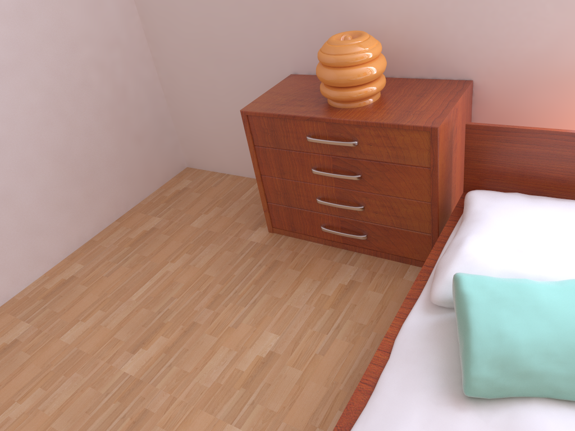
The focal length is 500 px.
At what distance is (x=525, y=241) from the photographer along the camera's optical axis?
144 cm

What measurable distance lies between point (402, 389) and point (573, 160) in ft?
3.17

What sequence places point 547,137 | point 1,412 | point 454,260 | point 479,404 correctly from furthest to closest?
point 1,412 → point 547,137 → point 454,260 → point 479,404

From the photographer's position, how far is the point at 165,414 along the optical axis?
1619 millimetres

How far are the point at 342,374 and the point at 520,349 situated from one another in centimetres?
67

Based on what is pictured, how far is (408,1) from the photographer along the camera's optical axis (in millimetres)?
1845

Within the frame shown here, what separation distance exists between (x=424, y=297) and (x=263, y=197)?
1003 millimetres

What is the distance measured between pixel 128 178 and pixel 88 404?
1341 millimetres

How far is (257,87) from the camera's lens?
2.45m

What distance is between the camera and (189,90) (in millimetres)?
2708

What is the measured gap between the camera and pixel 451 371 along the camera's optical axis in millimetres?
1215

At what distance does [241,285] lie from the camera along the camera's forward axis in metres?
2.08

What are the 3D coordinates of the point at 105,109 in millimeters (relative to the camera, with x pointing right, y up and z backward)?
(-923, 536, -2523)

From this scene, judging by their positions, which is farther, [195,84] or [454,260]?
[195,84]

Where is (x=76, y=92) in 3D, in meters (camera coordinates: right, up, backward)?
(-1.00, 0.59, -2.37)

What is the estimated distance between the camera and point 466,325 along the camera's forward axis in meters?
1.17

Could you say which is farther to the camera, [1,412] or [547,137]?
[1,412]

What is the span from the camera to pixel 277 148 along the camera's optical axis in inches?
80.6

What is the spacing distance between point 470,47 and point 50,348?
6.47 ft

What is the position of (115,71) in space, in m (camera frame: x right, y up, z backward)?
(-0.88, 0.73, -2.53)

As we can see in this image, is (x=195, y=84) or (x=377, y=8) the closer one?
(x=377, y=8)

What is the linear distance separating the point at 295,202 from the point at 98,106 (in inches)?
44.8

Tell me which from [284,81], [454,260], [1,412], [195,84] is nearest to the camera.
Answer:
[454,260]
